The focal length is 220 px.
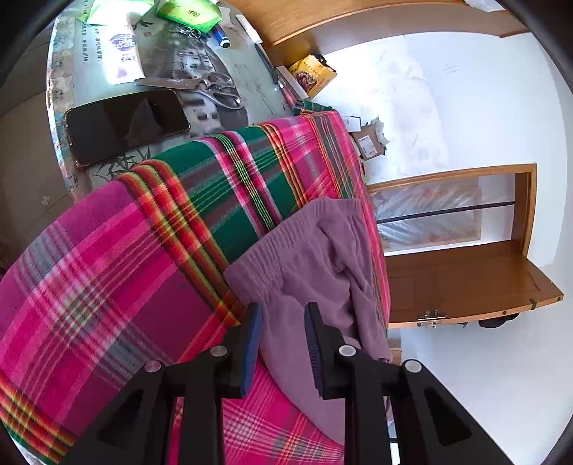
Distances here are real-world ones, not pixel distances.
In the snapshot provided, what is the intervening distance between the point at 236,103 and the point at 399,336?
1753 millimetres

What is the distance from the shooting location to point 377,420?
0.144 feet

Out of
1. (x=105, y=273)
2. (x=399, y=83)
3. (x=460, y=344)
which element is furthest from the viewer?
(x=460, y=344)

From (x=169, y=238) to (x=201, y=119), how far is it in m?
0.249

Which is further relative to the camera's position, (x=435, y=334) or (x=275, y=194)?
(x=435, y=334)

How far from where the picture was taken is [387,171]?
1.286m

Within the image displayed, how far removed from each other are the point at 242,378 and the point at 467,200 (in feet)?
6.767

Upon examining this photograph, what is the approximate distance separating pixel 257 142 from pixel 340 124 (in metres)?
0.384

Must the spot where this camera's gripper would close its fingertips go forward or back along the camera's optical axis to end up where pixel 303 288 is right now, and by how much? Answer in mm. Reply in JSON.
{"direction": "forward", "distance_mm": 59}

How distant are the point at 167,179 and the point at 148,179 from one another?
12mm

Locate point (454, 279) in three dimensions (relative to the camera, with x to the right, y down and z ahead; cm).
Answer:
(124.8, 21.5, 124.2)

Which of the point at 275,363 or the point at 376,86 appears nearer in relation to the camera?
the point at 275,363

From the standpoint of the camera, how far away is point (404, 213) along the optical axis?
168.1 cm

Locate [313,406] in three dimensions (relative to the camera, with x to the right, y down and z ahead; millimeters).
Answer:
(30, 161, 185)

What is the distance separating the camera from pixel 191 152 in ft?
0.389

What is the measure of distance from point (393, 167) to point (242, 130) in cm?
139.9

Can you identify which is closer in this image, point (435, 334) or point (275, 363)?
point (275, 363)

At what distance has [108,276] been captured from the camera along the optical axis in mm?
71

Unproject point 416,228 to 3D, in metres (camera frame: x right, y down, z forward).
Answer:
(1.188, -0.202, 1.708)

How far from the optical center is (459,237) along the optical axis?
1552 mm

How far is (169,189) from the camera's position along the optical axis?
0.103 meters

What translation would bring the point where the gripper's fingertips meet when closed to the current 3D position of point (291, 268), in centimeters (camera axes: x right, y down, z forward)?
(0.7, -1.9, 5.5)

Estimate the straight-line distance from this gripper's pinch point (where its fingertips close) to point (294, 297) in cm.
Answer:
5.3

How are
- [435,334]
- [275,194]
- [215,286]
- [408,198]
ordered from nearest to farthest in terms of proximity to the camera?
[215,286], [275,194], [435,334], [408,198]

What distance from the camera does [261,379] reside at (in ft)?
0.479

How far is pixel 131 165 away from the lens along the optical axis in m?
0.174

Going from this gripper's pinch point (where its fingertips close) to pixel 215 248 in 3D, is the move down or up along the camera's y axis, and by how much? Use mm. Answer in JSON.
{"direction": "up", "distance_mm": 36}
